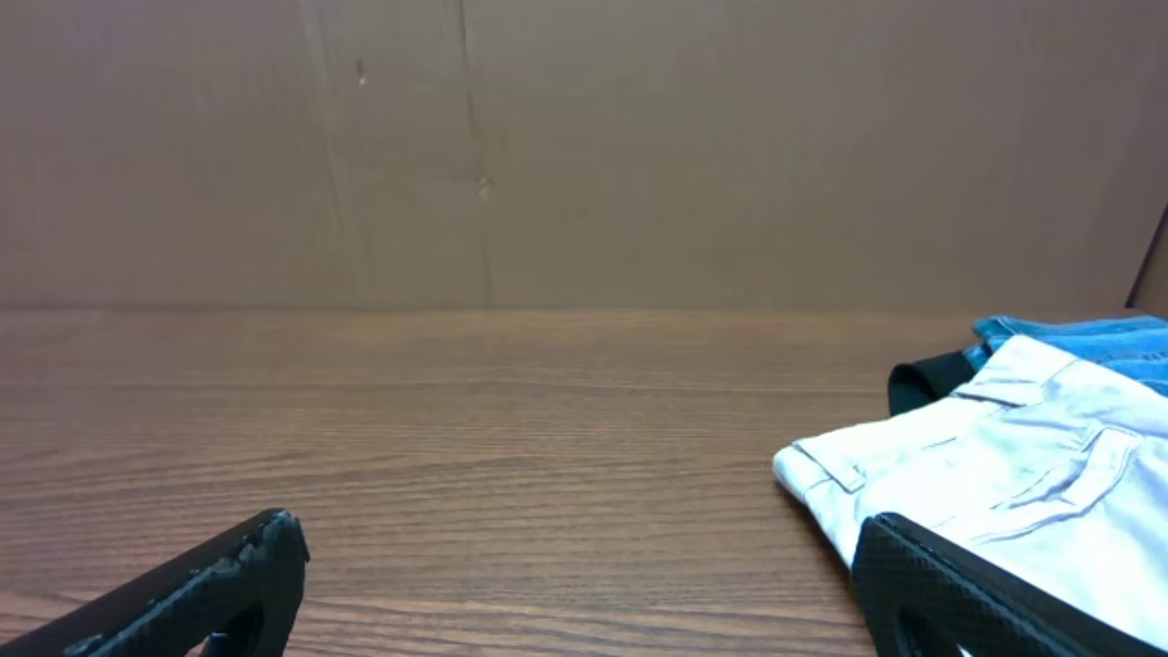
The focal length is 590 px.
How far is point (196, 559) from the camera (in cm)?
7.3
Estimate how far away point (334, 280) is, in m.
0.641
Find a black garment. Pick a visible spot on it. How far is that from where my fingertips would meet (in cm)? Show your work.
Where the fingertips would meet: at (577, 543), depth ~ 9.5 cm
Black garment: at (922, 382), depth ~ 45.6 cm
Forward = object depth - fingertip depth = 45.6 - 9.5 = 36.1 cm
Right of the fingertips ~ 26.7 cm
Down from the fingertips ~ 0.9 cm
Total distance = sqrt(forward**2 + right**2 + down**2) = sqrt(36.1**2 + 26.7**2 + 0.9**2) = 44.9 cm
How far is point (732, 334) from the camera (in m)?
0.572
